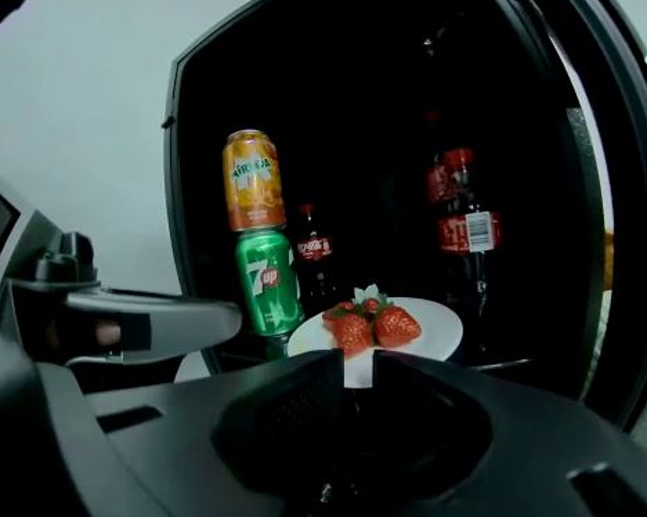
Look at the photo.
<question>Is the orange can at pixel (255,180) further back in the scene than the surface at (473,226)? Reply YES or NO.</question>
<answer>YES</answer>
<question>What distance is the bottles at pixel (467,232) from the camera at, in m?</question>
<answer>about 0.139 m</answer>
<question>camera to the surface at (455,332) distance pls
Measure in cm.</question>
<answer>about 13.0 cm</answer>
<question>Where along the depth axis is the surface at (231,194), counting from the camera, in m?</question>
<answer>about 0.206 m</answer>
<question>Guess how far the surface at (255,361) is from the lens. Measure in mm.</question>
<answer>about 177 mm</answer>
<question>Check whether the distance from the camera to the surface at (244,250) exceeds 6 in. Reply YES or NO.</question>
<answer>YES</answer>
